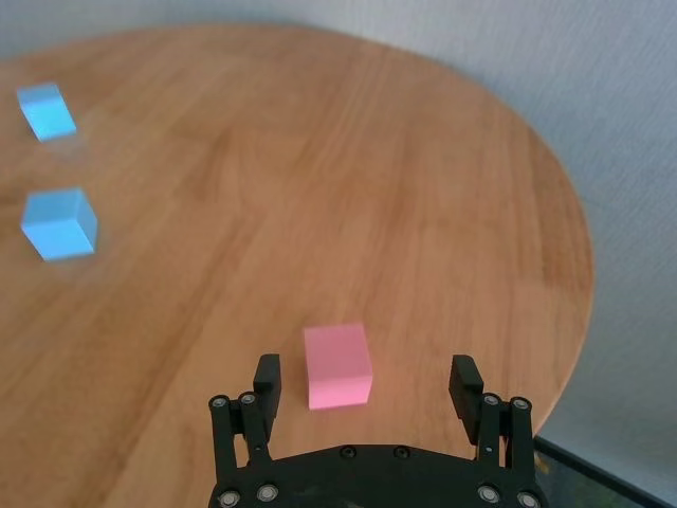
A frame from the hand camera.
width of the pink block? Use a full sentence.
The pink block has a width of 3.0 cm.
